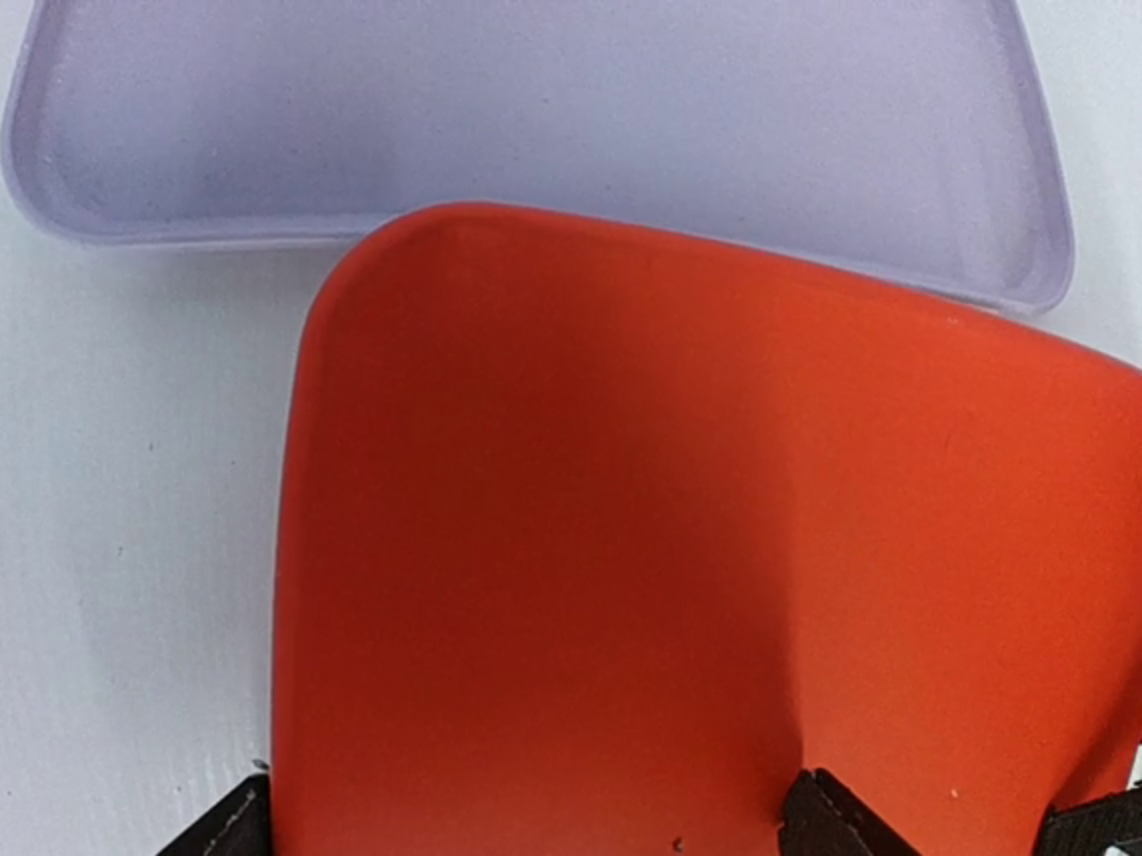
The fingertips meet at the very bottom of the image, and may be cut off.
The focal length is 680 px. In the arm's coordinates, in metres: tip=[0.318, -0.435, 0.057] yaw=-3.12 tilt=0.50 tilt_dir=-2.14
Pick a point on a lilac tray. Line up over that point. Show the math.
Lilac tray: pixel (863, 135)
Going straight down, the gripper lands at: (537, 819)
Error right in the image ≈ 0.108 m
Error up in the image ≈ 0.144 m
Image right, in the arm's axes = (cos(yaw), sin(yaw)) = (cos(-3.12), sin(-3.12)) = (-1.000, -0.022)
Image up, in the arm's axes = (-sin(yaw), cos(yaw)) = (0.022, -1.000)
Move = error right × image right + error up × image up = 0.108 × (-1.000, -0.022) + 0.144 × (0.022, -1.000) = (-0.105, -0.146) m
New position = tip + move = (0.318, -0.435) + (-0.105, -0.146) = (0.213, -0.581) m
Distance to move = √((-0.105)² + (-0.146)²) = 0.180 m
Lined up before moving (within 0.02 m)? 0.180 ≥ 0.02, so no
